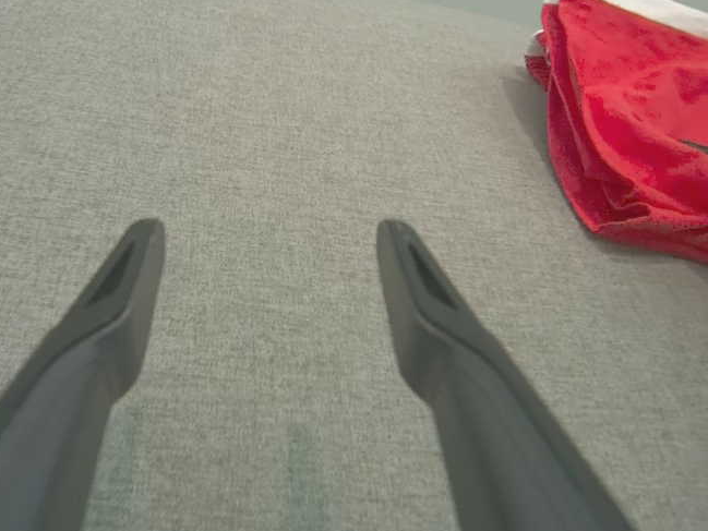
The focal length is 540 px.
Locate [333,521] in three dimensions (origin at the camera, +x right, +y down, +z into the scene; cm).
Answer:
(-0.5, 6.3, 13.8)

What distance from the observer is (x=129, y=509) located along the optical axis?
12.2 centimetres

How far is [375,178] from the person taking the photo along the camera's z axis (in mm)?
218

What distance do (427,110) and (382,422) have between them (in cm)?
16.3

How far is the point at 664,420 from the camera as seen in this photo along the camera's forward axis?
0.625ft

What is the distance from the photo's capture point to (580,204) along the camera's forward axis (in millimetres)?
243

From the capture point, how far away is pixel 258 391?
5.84 inches

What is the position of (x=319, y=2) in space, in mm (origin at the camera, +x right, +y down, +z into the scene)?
(-20, -164, 323)

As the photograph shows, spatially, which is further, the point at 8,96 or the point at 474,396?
the point at 8,96

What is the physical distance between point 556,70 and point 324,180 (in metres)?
0.131

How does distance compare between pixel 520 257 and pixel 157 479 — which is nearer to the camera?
pixel 157 479

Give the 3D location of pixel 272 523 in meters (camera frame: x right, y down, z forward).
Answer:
(-0.020, 0.062, 0.133)

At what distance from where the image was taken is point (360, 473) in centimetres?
14.7

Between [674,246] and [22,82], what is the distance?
0.277 meters

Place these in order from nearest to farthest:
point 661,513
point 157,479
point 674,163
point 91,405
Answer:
point 91,405, point 157,479, point 661,513, point 674,163

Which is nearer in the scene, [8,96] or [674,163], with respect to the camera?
[8,96]

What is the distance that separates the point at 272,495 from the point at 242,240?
0.078 meters

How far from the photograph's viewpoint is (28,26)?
216 millimetres

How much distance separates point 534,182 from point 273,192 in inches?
4.73

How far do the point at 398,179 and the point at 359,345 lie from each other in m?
0.081

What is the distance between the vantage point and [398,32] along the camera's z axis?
32.2cm

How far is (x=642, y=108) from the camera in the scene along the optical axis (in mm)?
259

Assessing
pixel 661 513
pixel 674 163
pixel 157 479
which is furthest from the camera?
pixel 674 163
